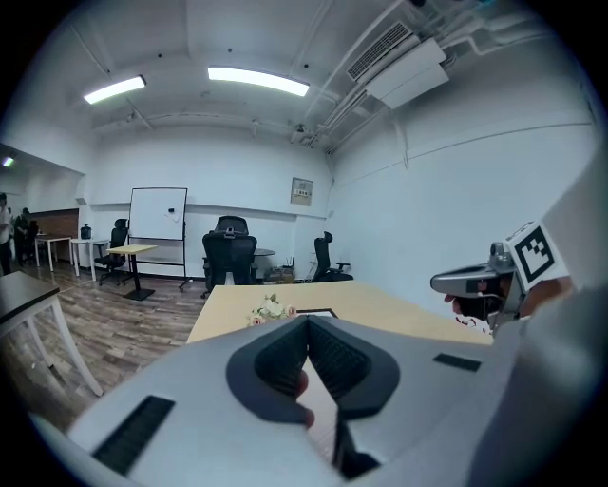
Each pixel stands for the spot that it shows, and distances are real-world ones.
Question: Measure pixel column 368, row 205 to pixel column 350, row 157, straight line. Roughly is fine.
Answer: It comes to 1.1 metres.

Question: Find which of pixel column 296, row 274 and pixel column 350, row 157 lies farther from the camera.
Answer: It would be pixel column 296, row 274.

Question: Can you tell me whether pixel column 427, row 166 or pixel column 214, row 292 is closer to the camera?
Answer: Pixel column 214, row 292 is nearer.

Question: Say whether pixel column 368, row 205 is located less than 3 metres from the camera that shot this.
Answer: Yes.

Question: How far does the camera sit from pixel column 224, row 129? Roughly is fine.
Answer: Somewhere near 2.1 metres.

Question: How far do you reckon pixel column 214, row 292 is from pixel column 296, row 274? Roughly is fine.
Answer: Around 2.4 metres, point to point.

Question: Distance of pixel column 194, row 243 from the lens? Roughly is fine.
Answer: I'd estimate 2.3 metres.

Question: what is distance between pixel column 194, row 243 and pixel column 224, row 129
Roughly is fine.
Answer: Best guess: 2.3 metres.

